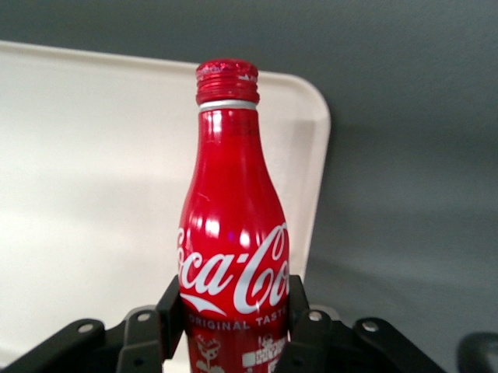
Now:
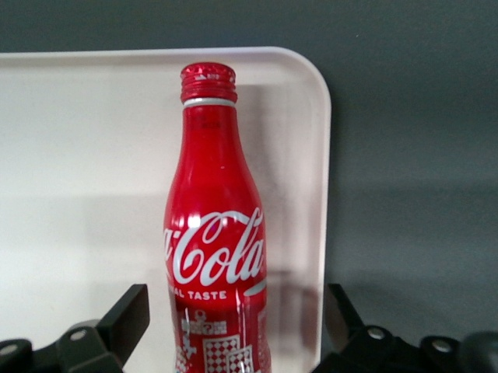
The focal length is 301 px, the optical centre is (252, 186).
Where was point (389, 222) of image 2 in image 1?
[361, 226]
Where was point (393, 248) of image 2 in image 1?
[362, 247]
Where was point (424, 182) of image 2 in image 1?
[393, 198]
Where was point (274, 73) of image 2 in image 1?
[286, 95]
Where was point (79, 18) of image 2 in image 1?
[134, 29]
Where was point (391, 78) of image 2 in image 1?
[379, 111]
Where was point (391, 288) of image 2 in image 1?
[356, 278]
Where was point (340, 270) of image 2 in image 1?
[318, 259]
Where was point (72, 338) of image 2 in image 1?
on the gripper
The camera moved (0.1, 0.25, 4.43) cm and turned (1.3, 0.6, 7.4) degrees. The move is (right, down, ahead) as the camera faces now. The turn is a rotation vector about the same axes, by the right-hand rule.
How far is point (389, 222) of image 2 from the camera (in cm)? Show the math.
Match in image 1: (361, 226)
Lens distortion: small
Corrected for the turn = (361, 226) rotated by (-1.3, -0.6, -7.4) degrees = (362, 219)
Shift in x = 362 − 389 = -27 px
Pixels from centre = 362 − 252 = 110 px
Depth = (focal length × move right − pixels from centre × move ahead) ÷ shift = (301 × 0.1 − 110 × 4.43) ÷ (-27) = (30.1 − 487.3) ÷ (-27) = -457.2 ÷ (-27) = 16.9 cm
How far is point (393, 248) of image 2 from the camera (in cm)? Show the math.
Match in image 1: (362, 247)
Lens distortion: small
Corrected for the turn = (362, 247) rotated by (-1.3, -0.6, -7.4) degrees = (366, 239)
Shift in x = 366 − 393 = -27 px
Pixels from centre = 366 − 252 = 114 px
Depth = (focal length × move right − pixels from centre × move ahead) ÷ shift = (301 × 0.1 − 114 × 4.43) ÷ (-27) = (30.1 − 505.02) ÷ (-27) = -474.92 ÷ (-27) = 17.6 cm
